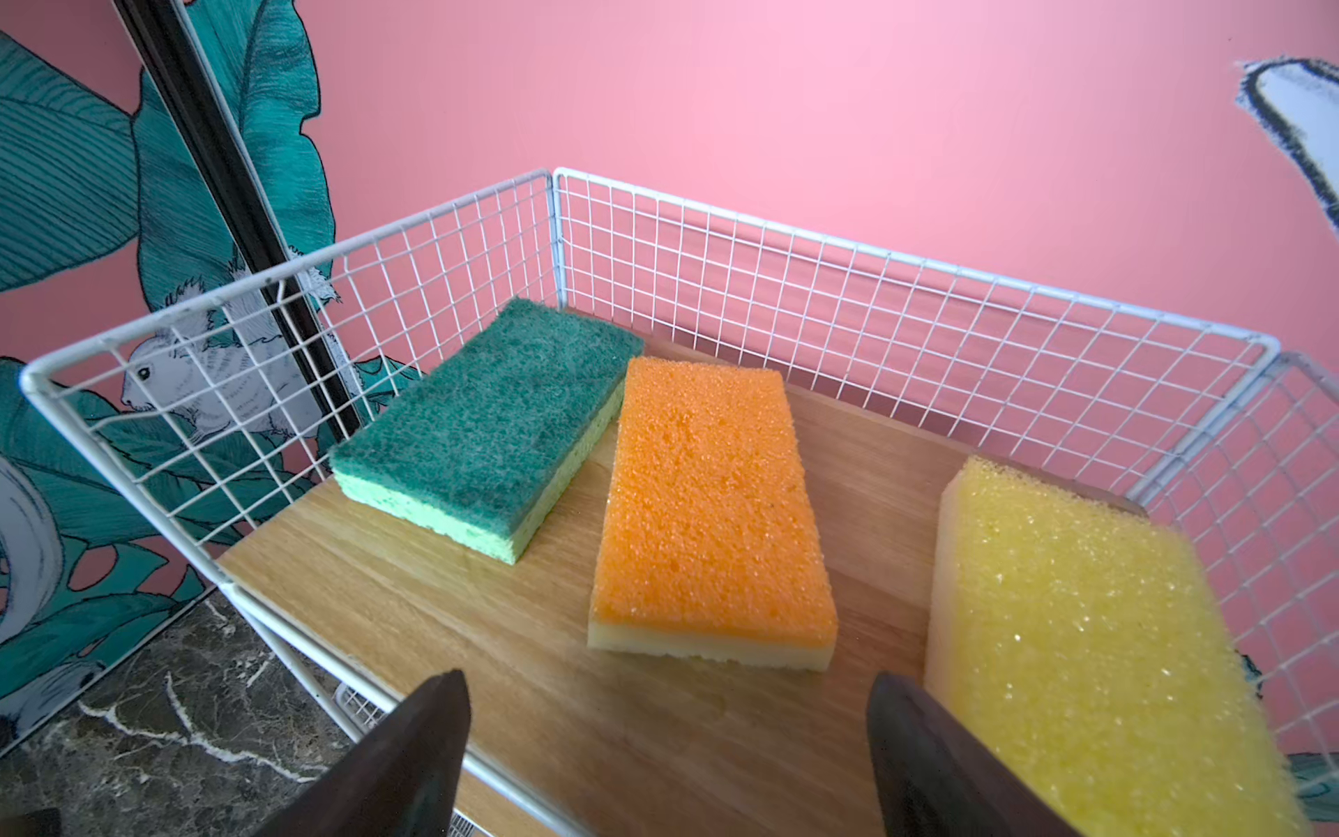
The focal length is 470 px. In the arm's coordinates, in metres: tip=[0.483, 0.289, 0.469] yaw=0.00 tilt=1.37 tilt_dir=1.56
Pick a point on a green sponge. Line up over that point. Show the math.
Green sponge: at (484, 427)
Spot straight below the gripper: (651, 770)
Gap right in the image ≈ -0.063 m
Gap up in the image ≈ 0.092 m
Image right, in the arm's axes = (cos(yaw), sin(yaw)) = (cos(0.00), sin(0.00)) = (1.000, 0.000)
Image up, in the arm's axes = (-sin(yaw), cos(yaw)) = (0.000, 1.000)
Move = gap right × image right + gap up × image up = -0.063 × (1.000, 0.000) + 0.092 × (0.000, 1.000) = (-0.063, 0.092) m
Goal = tip + move = (0.483, 0.289) + (-0.063, 0.092) = (0.420, 0.381) m
Length of the move = √((-0.063)² + 0.092²) = 0.112 m
Already lined up (within 0.02 m)? 0.112 ≥ 0.02, so no
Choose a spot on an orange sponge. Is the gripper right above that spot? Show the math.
Orange sponge: at (709, 499)
Spot straight below the gripper: (651, 770)
Gap right in the image ≈ 0.016 m
Gap up in the image ≈ 0.064 m
Image right, in the arm's axes = (cos(yaw), sin(yaw)) = (cos(0.00), sin(0.00)) = (1.000, 0.000)
Image up, in the arm's axes = (-sin(yaw), cos(yaw)) = (0.000, 1.000)
Move = gap right × image right + gap up × image up = 0.016 × (1.000, 0.000) + 0.064 × (0.000, 1.000) = (0.016, 0.064) m
Goal = tip + move = (0.483, 0.289) + (0.016, 0.064) = (0.499, 0.353) m
Length of the move = √(0.016² + 0.064²) = 0.066 m
Lined up (within 0.02 m)? 0.066 ≥ 0.02, so no
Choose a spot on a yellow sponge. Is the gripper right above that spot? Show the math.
Yellow sponge: at (1086, 652)
Spot straight below the gripper: (651, 770)
Gap right in the image ≈ 0.113 m
Gap up in the image ≈ 0.019 m
Image right, in the arm's axes = (cos(yaw), sin(yaw)) = (cos(0.00), sin(0.00)) = (1.000, 0.000)
Image up, in the arm's axes = (-sin(yaw), cos(yaw)) = (0.000, 1.000)
Move = gap right × image right + gap up × image up = 0.113 × (1.000, 0.000) + 0.019 × (0.000, 1.000) = (0.113, 0.019) m
Goal = tip + move = (0.483, 0.289) + (0.113, 0.019) = (0.596, 0.308) m
Length of the move = √(0.113² + 0.019²) = 0.115 m
Lined up (within 0.02 m)? 0.115 ≥ 0.02, so no
